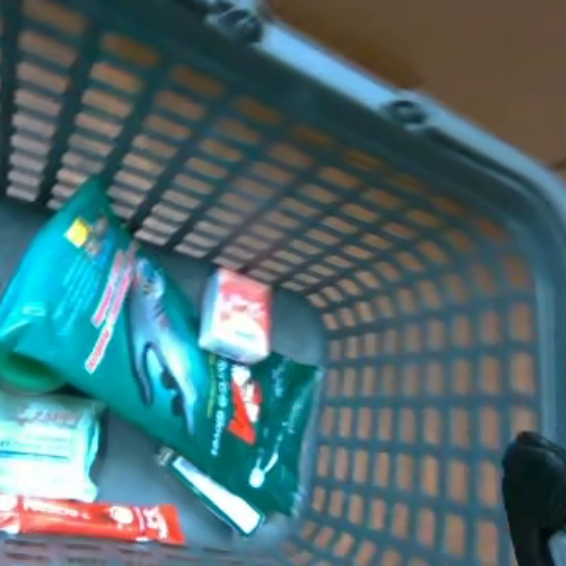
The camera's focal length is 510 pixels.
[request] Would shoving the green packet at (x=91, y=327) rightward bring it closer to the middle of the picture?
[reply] yes
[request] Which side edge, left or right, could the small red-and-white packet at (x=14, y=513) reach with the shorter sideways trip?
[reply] left
